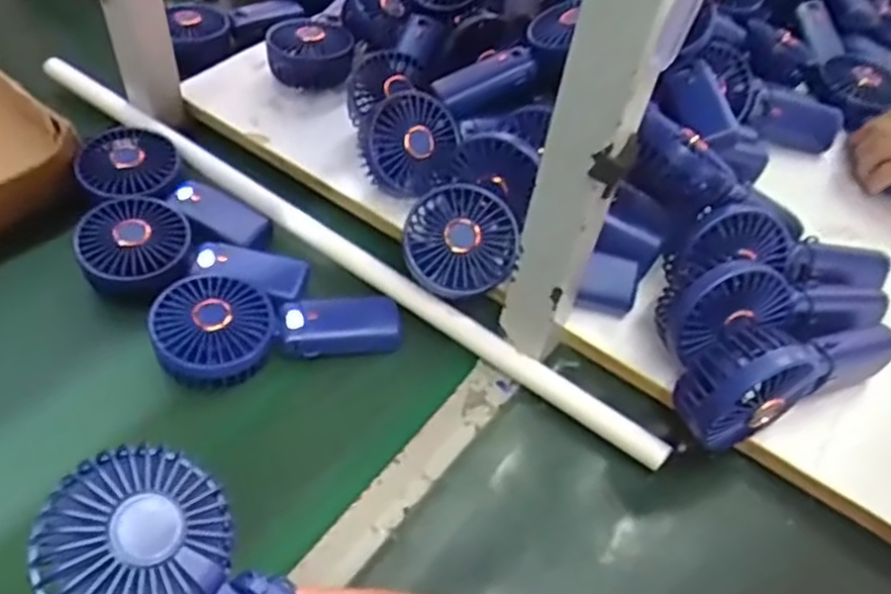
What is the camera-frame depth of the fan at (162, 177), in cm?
62.2
